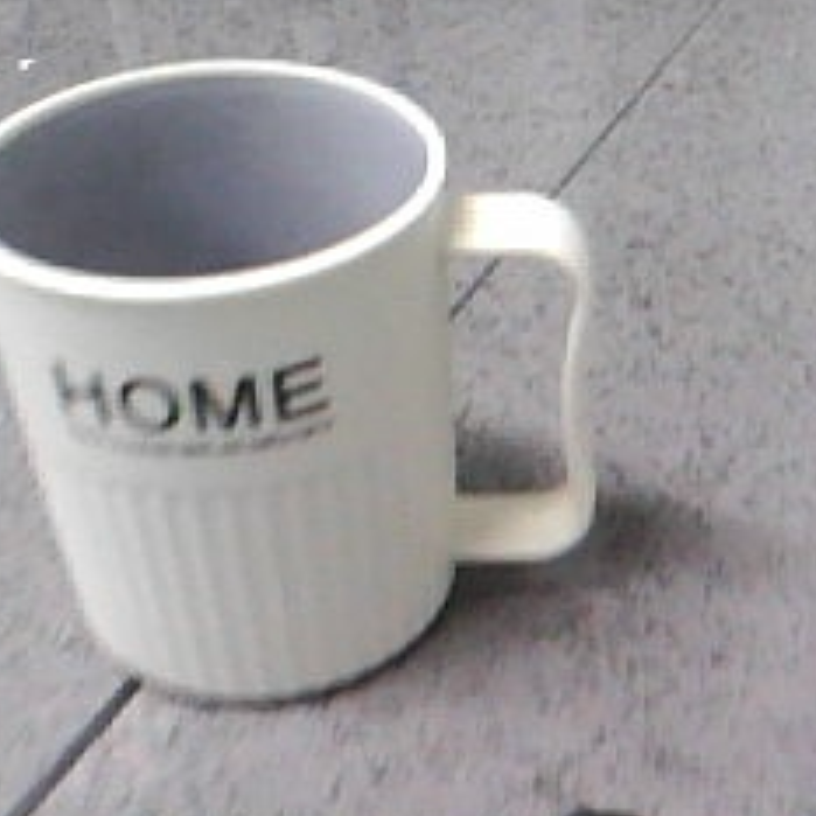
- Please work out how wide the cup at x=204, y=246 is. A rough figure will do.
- Probably around 101 mm.
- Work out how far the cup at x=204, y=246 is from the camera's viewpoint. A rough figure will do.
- The camera is 332 mm from the cup at x=204, y=246.
